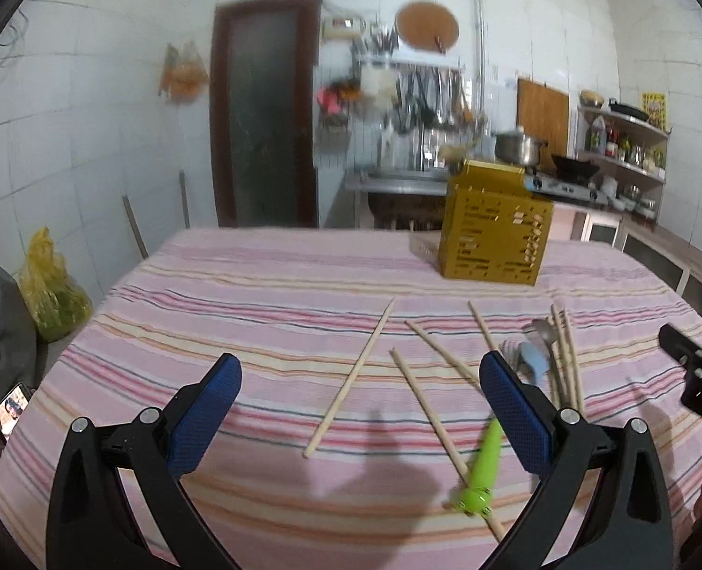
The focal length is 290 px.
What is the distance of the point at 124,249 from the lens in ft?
3.513

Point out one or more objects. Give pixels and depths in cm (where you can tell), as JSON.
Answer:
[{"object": "green-handled utensil", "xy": [482, 468], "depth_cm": 14.3}, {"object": "phone", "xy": [9, 409]}, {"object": "blue spoon", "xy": [534, 360], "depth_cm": 23.2}, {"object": "metal spoon", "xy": [546, 337], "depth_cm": 25.6}, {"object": "striped tablecloth", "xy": [264, 276], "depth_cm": 38.1}, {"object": "yellow bag", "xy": [49, 294]}]

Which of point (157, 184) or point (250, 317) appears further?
point (157, 184)

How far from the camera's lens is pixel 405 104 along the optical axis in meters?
1.275

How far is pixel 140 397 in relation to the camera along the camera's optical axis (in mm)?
187

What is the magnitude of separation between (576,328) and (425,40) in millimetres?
1652

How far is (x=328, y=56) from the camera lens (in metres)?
1.211

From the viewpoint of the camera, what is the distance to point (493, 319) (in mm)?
303

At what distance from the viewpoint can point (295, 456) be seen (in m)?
0.169

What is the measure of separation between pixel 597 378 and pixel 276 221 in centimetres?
173.8

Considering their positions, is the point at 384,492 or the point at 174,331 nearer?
the point at 384,492

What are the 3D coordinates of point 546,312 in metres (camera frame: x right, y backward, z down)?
(0.249, -0.308, 0.038)

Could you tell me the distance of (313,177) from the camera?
1570 mm

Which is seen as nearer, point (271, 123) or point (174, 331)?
point (174, 331)

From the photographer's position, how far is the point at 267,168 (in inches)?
61.18

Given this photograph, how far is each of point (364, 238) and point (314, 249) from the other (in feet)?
0.315

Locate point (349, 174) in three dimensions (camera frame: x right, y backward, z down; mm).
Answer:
(-10, -1261, -504)

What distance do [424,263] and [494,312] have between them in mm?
146
